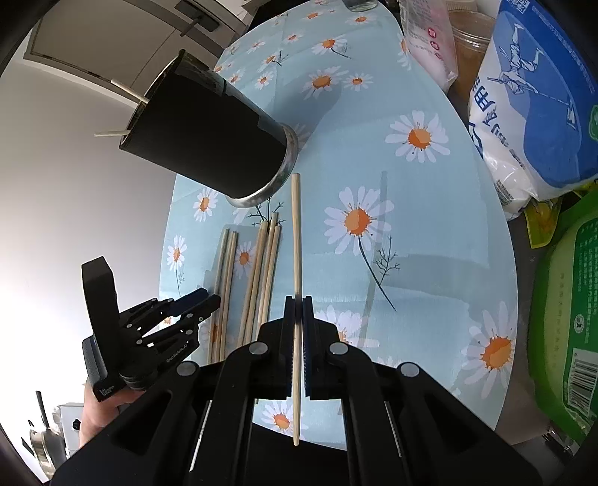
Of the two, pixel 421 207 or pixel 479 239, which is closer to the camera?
pixel 479 239

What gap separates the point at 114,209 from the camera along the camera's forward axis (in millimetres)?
1055

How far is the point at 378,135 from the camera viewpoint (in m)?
0.192

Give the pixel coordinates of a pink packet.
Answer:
(430, 37)

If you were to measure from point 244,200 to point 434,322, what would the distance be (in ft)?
0.752

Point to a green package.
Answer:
(572, 318)

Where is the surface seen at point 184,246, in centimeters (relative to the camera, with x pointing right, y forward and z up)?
(-17.8, 33.3, 0.2)

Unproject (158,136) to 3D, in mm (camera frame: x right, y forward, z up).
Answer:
(-109, 141, 88)

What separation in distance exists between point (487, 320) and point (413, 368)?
0.340ft

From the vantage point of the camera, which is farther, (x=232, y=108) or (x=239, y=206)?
(x=239, y=206)

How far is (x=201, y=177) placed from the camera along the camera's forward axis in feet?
0.679

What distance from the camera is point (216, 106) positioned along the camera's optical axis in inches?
6.13

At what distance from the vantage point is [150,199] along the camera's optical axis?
4.197 ft

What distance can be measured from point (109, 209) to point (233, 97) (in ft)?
4.498

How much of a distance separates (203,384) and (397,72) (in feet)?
1.036

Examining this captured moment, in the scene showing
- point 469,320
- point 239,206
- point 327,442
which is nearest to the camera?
point 469,320

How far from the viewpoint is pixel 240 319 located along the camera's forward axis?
24.1 cm

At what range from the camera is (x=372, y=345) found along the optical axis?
0.532 feet

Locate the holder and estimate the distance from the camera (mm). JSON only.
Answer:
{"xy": [209, 138], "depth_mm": 169}

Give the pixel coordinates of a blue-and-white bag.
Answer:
[531,105]

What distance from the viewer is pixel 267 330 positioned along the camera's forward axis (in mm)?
95
